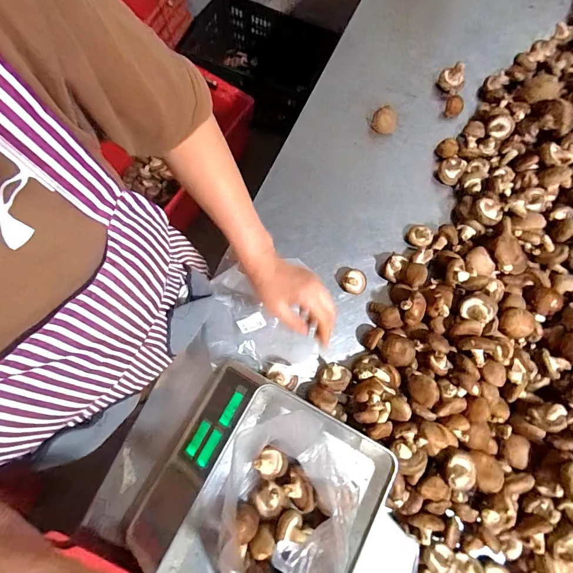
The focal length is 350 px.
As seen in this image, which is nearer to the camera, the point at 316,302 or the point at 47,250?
the point at 47,250

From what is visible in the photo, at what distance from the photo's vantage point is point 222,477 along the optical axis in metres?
0.509

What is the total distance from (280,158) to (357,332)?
396 mm

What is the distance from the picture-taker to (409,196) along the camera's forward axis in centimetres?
74.1

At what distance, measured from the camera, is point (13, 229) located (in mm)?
217

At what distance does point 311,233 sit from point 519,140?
1.507 ft

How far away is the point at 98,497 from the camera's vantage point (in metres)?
0.575

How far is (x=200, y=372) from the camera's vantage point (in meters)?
0.666

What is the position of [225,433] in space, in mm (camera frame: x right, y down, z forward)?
(-98, 235, 562)

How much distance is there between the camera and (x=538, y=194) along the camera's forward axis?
667 mm

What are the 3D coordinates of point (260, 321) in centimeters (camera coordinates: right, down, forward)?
(-4.9, 6.6, 66.3)

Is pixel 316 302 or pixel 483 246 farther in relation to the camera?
pixel 483 246

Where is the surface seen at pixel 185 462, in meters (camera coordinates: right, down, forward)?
(-0.162, 0.282, 0.566)

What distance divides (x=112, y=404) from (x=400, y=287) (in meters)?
0.516

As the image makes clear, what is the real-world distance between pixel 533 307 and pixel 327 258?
0.387m

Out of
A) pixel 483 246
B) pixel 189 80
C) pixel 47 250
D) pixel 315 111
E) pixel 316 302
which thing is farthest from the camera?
pixel 315 111

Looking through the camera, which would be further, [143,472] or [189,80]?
[143,472]

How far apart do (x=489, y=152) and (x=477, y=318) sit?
37.6cm

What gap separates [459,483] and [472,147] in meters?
0.632

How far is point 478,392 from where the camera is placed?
572 millimetres

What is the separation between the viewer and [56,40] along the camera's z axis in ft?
0.672

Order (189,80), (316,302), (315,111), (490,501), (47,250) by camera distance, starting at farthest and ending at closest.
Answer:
(315,111)
(490,501)
(316,302)
(189,80)
(47,250)

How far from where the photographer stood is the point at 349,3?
1271 mm
